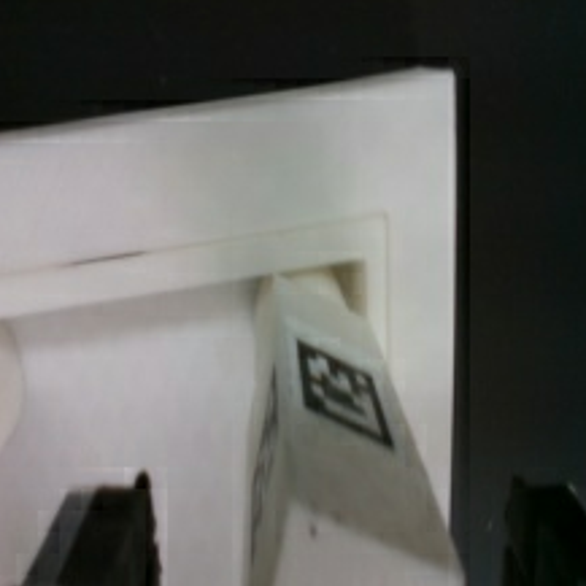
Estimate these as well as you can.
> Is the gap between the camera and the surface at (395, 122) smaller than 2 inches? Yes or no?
No
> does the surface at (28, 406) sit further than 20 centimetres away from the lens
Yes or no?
No
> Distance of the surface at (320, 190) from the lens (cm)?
Somewhere near 13 centimetres.
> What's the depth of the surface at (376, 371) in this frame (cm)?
11 centimetres.
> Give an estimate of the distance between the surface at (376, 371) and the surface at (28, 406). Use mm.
Roughly 126 millimetres in a straight line.
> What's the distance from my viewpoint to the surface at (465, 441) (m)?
That's 0.18 metres.
